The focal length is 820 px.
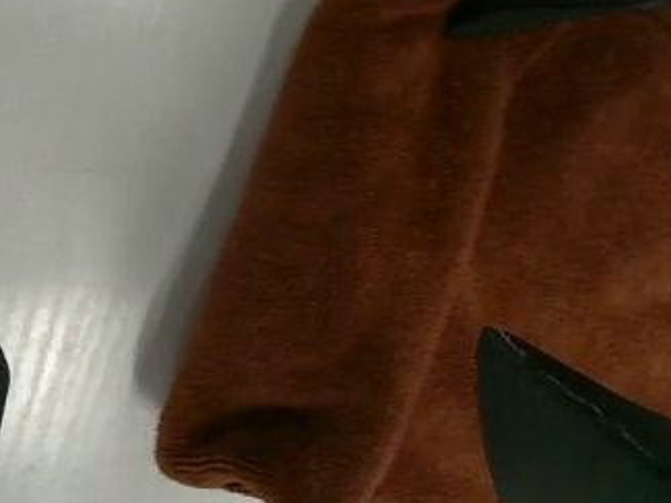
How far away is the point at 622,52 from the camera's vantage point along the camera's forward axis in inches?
8.76

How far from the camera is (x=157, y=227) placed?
19.4 centimetres

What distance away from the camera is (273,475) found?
204mm

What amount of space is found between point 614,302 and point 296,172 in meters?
0.108

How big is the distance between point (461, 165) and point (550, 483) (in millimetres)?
107

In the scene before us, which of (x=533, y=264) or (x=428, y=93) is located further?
(x=533, y=264)

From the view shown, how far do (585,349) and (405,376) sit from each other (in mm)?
64

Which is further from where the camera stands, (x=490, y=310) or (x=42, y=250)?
(x=490, y=310)

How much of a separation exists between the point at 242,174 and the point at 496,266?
0.249 ft

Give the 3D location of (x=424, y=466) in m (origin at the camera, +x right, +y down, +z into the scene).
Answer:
(0.025, 0.062, 0.238)

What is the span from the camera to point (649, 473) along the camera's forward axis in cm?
8.6

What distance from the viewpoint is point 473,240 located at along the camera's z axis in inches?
8.59

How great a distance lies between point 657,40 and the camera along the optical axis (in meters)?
0.225

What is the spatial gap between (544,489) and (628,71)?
0.144 metres

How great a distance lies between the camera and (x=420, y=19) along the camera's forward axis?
0.192 meters

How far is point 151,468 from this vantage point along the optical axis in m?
0.213

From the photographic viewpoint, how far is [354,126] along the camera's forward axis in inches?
7.67

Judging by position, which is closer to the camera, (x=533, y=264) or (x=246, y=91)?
(x=246, y=91)

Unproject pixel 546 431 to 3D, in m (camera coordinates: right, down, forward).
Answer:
(0.029, 0.025, 0.115)

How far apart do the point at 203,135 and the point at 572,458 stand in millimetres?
119

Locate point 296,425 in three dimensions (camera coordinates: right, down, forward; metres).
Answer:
(-0.010, 0.044, 0.208)
